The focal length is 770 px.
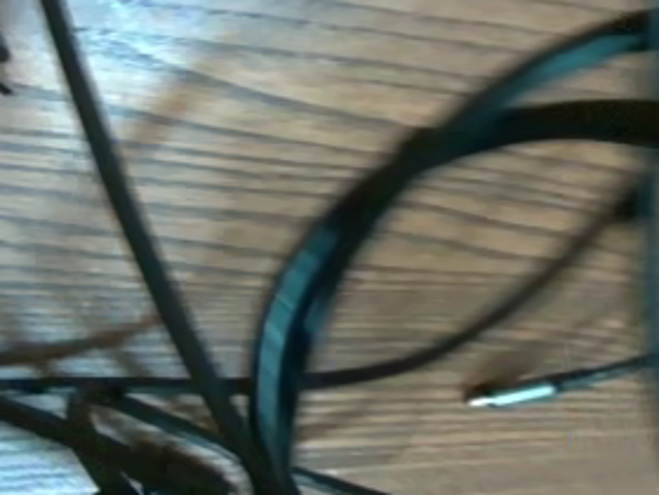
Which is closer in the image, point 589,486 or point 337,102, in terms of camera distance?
point 337,102

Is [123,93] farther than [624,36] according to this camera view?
No

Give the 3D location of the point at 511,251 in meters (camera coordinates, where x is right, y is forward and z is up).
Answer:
(0.060, 0.245, -0.001)

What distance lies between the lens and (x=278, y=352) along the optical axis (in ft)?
0.724

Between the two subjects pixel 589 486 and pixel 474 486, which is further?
pixel 589 486

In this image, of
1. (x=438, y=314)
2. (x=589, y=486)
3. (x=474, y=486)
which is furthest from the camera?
(x=589, y=486)

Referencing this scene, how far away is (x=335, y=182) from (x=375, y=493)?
4.06 inches

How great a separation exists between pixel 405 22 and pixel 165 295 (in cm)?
9.8

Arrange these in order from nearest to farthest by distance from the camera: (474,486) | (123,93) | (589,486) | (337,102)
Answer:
1. (123,93)
2. (337,102)
3. (474,486)
4. (589,486)

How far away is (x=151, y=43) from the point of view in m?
0.189

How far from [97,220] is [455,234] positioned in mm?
104

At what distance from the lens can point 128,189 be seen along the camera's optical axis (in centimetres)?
19.4

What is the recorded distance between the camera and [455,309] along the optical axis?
0.792 ft

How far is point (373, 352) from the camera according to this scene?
233mm

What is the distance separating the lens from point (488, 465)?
26.2cm

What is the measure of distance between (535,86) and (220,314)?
11.8 centimetres

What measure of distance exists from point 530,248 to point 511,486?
89mm

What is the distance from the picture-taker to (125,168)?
193 millimetres

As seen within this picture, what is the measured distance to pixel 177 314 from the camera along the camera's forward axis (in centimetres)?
20.7

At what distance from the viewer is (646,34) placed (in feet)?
0.807

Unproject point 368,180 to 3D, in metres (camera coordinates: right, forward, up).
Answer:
(0.012, 0.219, 0.019)

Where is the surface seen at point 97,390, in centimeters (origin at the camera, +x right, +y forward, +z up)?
(-5.9, 20.3, -3.7)
